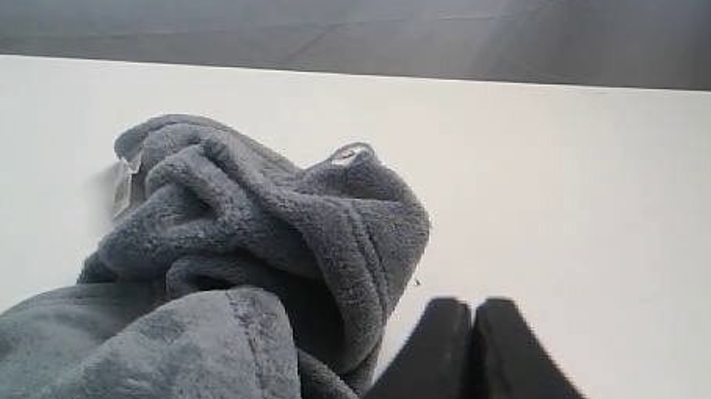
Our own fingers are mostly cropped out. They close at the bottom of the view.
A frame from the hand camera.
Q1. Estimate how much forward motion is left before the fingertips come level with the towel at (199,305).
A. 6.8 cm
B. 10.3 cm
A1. B

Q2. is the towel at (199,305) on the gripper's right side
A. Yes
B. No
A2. B

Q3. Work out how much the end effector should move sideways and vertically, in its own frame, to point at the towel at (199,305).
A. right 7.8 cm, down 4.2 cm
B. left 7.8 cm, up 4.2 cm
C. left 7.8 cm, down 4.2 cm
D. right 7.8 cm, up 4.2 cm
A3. C

